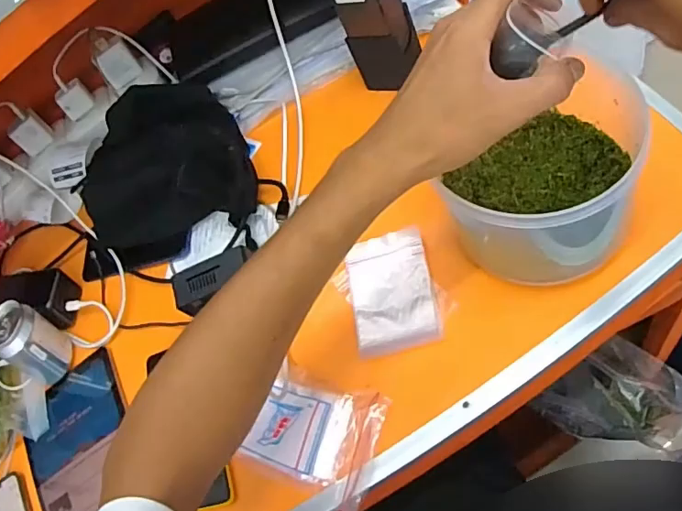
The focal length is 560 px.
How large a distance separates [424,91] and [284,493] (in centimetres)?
33.1

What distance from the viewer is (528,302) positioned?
44.9cm

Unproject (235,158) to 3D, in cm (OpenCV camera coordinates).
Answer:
(-10.9, -9.7, 56.1)

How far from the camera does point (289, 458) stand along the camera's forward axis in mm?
439

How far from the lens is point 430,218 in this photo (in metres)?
0.497

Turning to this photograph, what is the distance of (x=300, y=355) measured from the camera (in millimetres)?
489

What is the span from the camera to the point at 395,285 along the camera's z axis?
1.595ft

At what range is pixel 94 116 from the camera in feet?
2.299

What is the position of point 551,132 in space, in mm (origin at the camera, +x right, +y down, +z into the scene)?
(184, -109, 463)

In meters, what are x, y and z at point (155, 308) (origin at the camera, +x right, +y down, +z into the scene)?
(-0.206, 0.059, 0.597)

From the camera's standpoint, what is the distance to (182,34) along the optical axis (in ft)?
3.979

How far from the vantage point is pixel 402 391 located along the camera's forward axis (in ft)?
1.468

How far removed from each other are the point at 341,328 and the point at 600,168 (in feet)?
0.854

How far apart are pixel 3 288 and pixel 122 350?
18.8cm

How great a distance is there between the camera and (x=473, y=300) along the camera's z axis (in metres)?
0.459
